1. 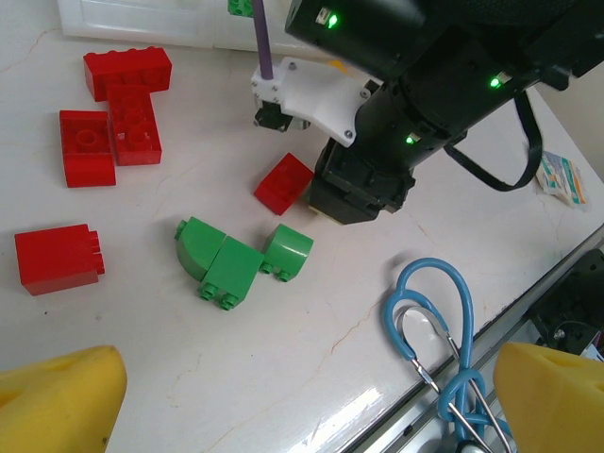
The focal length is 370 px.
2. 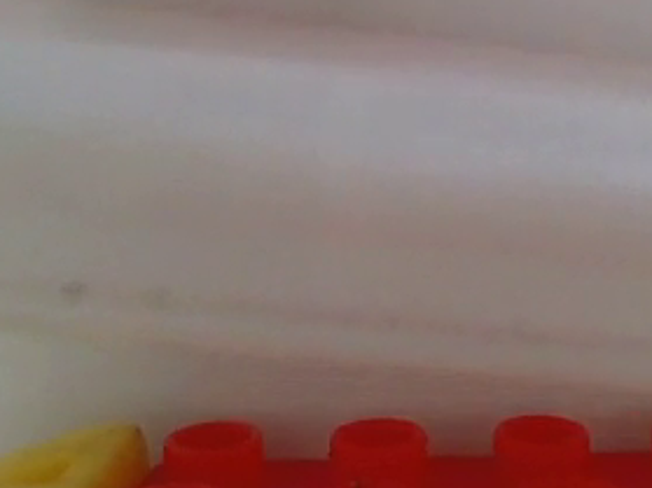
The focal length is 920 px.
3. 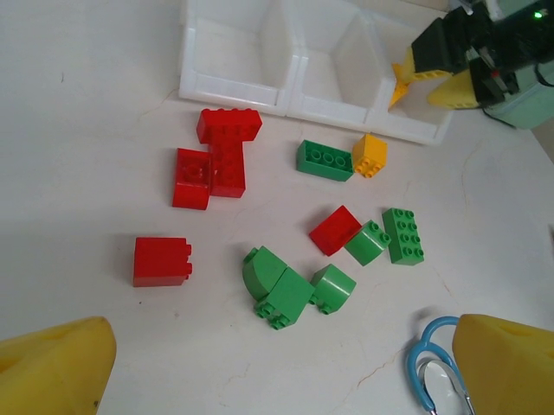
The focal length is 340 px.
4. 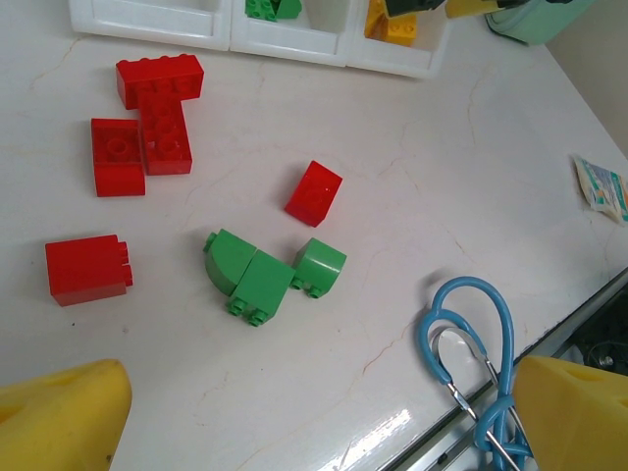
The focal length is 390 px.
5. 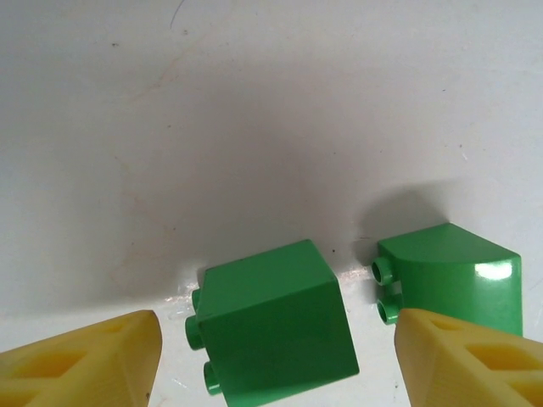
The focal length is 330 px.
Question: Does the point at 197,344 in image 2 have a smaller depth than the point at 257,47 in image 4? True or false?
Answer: true

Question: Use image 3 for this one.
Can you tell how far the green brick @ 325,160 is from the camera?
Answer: 15.2 in

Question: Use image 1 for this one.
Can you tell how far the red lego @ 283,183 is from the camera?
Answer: 12.7 in

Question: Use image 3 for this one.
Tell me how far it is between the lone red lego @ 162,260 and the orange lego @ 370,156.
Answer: 10.6 in

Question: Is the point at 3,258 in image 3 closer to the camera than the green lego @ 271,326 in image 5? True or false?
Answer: false

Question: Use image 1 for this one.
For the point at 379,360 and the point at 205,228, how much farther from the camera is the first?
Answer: 2.1 in

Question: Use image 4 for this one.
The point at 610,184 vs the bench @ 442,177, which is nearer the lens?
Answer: the bench @ 442,177

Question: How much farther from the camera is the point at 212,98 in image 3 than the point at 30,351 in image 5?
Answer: 12.1 in

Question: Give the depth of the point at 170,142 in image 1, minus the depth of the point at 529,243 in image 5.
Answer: 7.3 in

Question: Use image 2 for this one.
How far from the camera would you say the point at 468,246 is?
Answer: 3.8 in

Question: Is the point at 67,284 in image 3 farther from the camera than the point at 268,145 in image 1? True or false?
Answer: false

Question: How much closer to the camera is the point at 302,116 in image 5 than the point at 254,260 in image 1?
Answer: 6.5 in

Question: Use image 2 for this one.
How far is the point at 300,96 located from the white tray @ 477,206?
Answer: 0.8 in

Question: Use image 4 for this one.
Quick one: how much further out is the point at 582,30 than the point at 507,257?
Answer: 9.4 in

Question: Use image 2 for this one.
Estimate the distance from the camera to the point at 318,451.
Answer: 4.0 in

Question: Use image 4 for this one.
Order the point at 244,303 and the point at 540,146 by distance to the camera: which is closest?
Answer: the point at 244,303

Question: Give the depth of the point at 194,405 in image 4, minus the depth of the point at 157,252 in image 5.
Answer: 5.4 in

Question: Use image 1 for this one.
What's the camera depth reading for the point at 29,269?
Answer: 8.4 in

